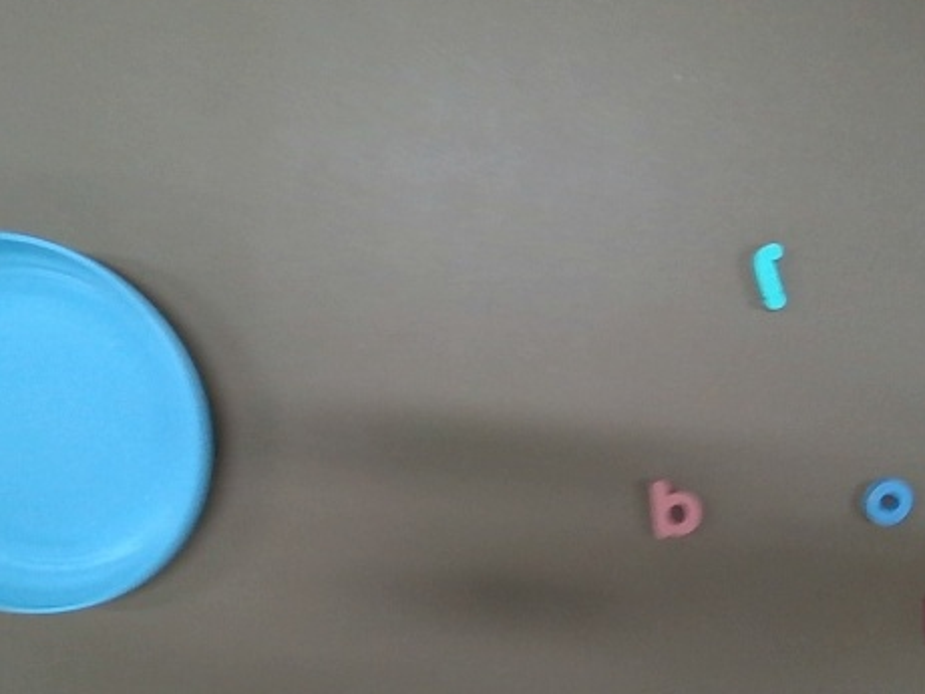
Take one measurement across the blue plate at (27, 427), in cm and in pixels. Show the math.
Actual size: about 19.5 cm
Edge pixels: (24, 236), (24, 612)
Apparent size = 612 - 236 = 376 px
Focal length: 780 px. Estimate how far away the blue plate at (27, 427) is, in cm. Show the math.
Depth = focal length * actual size / apparent size = 780 * 19.5 / 376 = 40.5 cm
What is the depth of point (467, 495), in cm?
42.7
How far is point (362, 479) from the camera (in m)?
0.425
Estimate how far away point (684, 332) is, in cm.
41.0
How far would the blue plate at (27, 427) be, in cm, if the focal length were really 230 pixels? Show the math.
Depth = focal length * actual size / apparent size = 230 * 19.5 / 376 = 11.9 cm
